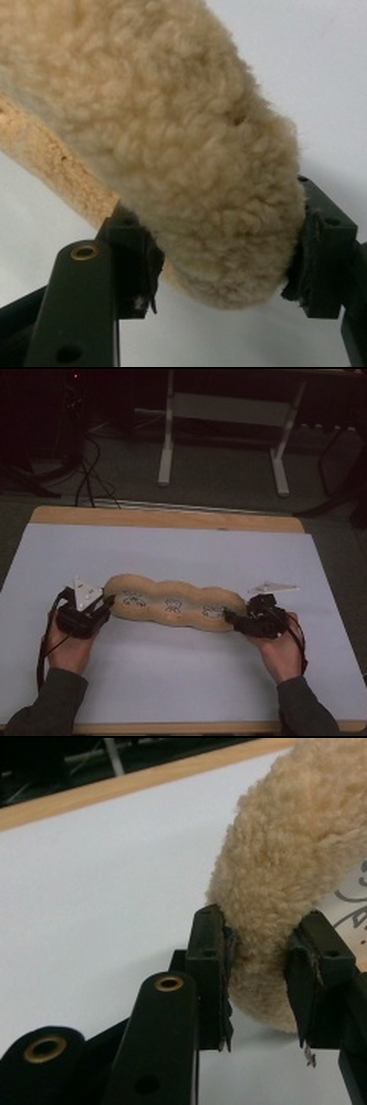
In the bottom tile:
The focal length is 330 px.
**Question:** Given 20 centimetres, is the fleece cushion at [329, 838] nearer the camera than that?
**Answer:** yes

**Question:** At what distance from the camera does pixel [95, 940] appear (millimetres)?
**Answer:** 223 millimetres

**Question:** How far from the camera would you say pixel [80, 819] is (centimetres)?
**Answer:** 33.0 centimetres

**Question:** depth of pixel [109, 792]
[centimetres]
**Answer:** 37.2 centimetres

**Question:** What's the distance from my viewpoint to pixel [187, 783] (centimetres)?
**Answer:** 35.1 centimetres

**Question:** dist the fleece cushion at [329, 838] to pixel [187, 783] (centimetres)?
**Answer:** 29.9 centimetres

